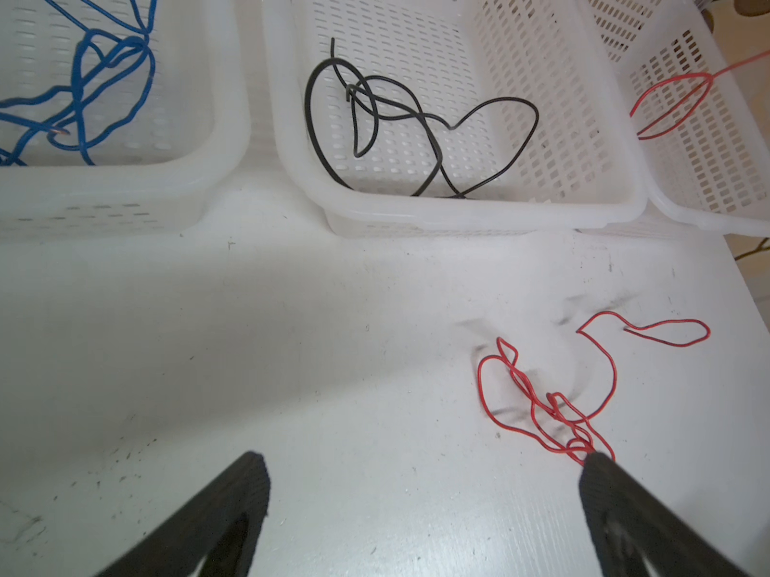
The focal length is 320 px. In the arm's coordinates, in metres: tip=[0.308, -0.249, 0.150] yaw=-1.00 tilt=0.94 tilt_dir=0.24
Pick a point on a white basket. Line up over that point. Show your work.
White basket: at (469, 51)
Going straight down, the gripper lands at: (337, 453)
Gap right in the picture ≈ 0.107 m
Gap up in the picture ≈ 0.395 m
Picture right, in the arm's axes = (cos(yaw), sin(yaw)) = (cos(-1.00), sin(-1.00)) = (0.540, -0.841)
Picture up, in the arm's axes = (-sin(yaw), cos(yaw)) = (0.841, 0.540)
Move = gap right × picture right + gap up × picture up = 0.107 × (0.540, -0.841) + 0.395 × (0.841, 0.540) = (0.390, 0.123) m
New position = tip + move = (0.308, -0.249) + (0.390, 0.123) = (0.698, -0.126) m
Distance to move = √(0.390² + 0.123²) = 0.409 m
Lined up already (within 0.02 m)? 0.409 ≥ 0.02, so no
